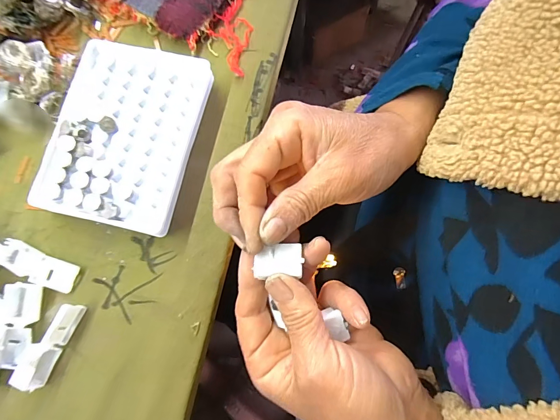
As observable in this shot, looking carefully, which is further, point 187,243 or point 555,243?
point 187,243

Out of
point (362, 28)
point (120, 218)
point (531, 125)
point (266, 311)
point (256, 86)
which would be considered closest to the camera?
point (531, 125)

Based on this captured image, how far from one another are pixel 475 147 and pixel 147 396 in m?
0.247

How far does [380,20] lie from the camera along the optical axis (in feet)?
3.742

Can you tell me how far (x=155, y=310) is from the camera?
0.785ft

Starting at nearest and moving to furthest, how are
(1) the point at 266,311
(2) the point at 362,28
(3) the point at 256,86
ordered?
(1) the point at 266,311, (3) the point at 256,86, (2) the point at 362,28

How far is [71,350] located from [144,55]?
21.3 centimetres

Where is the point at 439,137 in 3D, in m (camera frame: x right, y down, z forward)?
(0.094, -0.042, 0.205)

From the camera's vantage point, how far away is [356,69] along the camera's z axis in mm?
1107

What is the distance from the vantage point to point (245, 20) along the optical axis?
282 millimetres

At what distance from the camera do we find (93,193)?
0.231 meters

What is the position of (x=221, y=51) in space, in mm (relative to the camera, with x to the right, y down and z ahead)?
(-47, -127, 280)

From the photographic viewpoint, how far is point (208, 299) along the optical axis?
0.239 m

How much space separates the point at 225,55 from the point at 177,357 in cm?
22.8

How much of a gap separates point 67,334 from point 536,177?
28.6 cm

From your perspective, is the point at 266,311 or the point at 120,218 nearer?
the point at 266,311

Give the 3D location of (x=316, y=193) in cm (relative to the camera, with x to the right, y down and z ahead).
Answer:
(2.0, -0.9, 19.0)

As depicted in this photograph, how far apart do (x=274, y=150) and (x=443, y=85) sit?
115 millimetres

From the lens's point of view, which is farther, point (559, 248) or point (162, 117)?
point (162, 117)

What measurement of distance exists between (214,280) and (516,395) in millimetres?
182

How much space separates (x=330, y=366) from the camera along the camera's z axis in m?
0.177

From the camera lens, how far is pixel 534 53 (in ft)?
0.544

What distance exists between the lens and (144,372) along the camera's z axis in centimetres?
23.3
